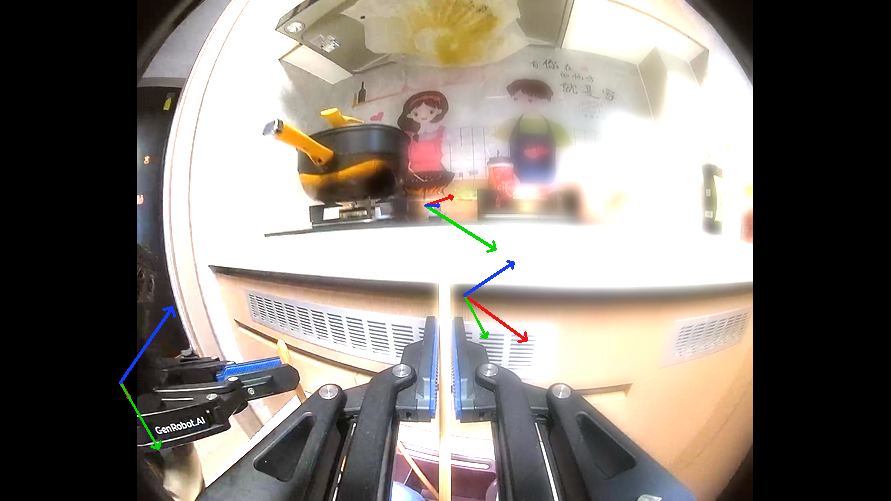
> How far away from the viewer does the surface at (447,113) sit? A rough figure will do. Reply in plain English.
The surface at (447,113) sits about 729 millimeters away.
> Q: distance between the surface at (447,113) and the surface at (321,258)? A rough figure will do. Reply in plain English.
Around 716 millimeters, point to point.
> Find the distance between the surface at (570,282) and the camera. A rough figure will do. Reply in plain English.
204 millimeters from the camera.
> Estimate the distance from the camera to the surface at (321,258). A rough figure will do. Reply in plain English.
I'd estimate 272 millimeters.
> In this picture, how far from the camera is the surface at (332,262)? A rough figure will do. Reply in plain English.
Depth: 268 millimeters.
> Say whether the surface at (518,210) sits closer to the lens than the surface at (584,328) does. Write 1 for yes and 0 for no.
0
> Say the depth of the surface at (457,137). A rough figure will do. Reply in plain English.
Maybe 745 millimeters.
